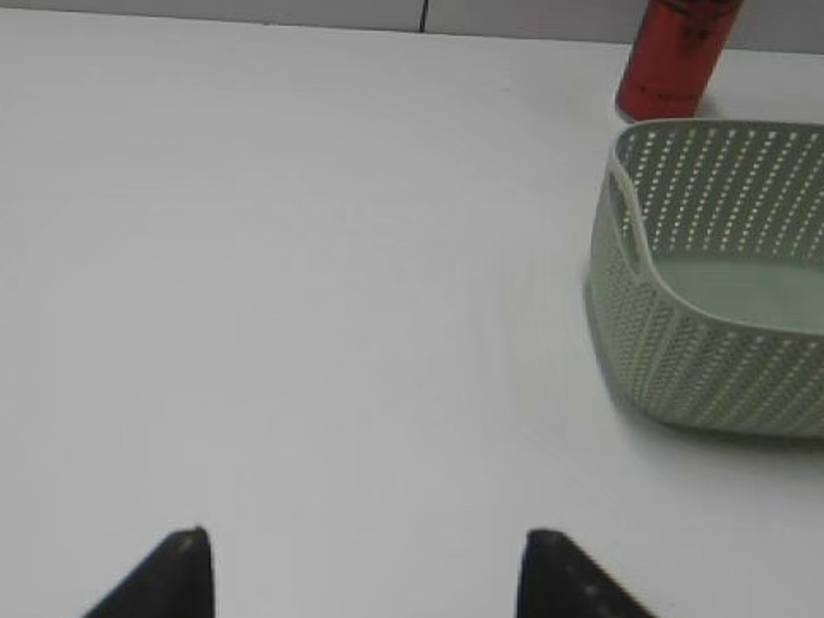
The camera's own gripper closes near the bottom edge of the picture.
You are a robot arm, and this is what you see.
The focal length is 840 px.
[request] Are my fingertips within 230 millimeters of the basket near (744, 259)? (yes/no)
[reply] No.
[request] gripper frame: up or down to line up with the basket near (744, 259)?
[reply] Down.
